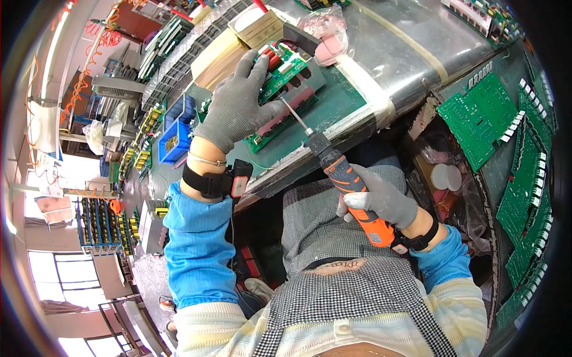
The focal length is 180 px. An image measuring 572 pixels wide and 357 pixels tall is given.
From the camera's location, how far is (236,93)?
23.1cm

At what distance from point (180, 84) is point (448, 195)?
117.3 cm

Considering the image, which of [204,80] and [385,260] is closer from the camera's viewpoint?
[385,260]

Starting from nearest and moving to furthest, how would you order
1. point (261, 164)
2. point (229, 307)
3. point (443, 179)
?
point (229, 307) → point (261, 164) → point (443, 179)

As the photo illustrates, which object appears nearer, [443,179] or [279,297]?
[279,297]

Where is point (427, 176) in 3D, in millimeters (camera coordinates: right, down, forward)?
(557, 1, 550)

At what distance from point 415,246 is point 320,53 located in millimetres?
443

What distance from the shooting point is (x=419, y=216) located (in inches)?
9.17

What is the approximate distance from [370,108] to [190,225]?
345 millimetres

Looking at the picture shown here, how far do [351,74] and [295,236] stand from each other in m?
0.439

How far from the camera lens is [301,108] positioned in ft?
1.134

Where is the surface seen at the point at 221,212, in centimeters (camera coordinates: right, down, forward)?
(-9.0, 5.2, 24.7)

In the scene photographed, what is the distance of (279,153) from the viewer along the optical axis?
0.370 meters

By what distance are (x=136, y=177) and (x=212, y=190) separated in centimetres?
85.3

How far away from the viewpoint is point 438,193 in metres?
0.512

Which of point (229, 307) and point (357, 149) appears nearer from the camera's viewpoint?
point (229, 307)

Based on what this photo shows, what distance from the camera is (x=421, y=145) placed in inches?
21.28

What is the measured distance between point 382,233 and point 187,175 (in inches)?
12.44

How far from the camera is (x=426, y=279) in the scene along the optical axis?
239 millimetres

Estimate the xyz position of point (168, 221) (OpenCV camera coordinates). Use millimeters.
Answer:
(-170, 66, 224)

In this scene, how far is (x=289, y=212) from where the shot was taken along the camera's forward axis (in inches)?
21.02

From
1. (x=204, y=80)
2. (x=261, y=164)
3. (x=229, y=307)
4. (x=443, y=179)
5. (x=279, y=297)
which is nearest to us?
(x=229, y=307)

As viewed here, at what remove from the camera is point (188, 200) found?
0.711ft
